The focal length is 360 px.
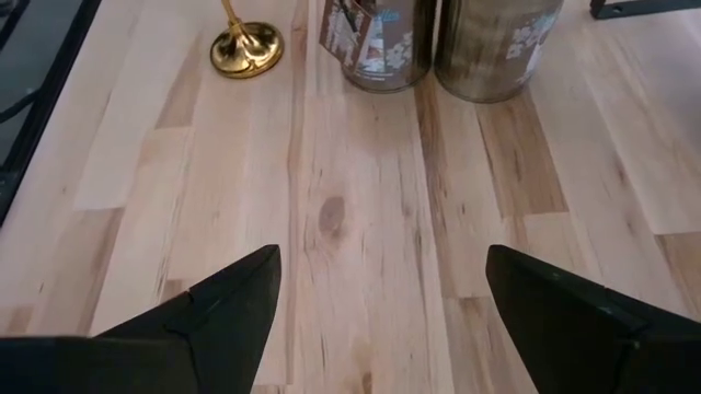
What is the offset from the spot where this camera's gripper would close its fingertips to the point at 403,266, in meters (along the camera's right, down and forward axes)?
(0.018, 0.024, 0.112)

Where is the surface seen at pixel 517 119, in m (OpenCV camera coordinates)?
(0.118, -0.059, 0.261)

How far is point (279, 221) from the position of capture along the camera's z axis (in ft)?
0.80

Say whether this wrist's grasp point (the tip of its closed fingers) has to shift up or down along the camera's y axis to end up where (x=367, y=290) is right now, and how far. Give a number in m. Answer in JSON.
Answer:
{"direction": "down", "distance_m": 0.038}

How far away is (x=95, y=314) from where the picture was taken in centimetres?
22.6

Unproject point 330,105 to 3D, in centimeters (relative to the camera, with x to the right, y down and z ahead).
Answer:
(-2.3, -7.5, 28.5)

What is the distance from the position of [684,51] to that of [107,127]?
1.547 ft

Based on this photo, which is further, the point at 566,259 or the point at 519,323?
the point at 566,259

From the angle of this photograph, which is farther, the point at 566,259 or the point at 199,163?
the point at 199,163

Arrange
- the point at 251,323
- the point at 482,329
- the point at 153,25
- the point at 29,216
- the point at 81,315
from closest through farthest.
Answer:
the point at 251,323
the point at 482,329
the point at 81,315
the point at 29,216
the point at 153,25

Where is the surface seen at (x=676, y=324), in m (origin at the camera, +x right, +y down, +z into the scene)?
(0.054, 0.022, 0.060)

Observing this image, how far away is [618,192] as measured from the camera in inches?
9.01

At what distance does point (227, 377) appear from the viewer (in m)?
0.07

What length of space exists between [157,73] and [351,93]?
0.18m

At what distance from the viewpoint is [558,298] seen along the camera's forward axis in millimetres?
75

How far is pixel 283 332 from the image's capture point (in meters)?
0.21

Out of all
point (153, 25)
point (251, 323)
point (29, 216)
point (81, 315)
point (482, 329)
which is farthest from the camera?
point (153, 25)

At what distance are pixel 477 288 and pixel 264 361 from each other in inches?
5.21

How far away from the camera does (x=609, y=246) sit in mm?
214

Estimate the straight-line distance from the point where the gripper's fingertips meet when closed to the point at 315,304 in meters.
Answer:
0.12

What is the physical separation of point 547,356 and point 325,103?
0.25 meters

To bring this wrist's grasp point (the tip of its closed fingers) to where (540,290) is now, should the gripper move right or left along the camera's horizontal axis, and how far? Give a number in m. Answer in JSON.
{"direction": "right", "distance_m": 0.031}

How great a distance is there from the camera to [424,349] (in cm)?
19.9

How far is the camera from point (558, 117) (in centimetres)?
25.9

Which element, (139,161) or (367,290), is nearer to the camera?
(367,290)

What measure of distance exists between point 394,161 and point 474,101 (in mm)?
81

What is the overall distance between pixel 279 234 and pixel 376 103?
0.13 metres
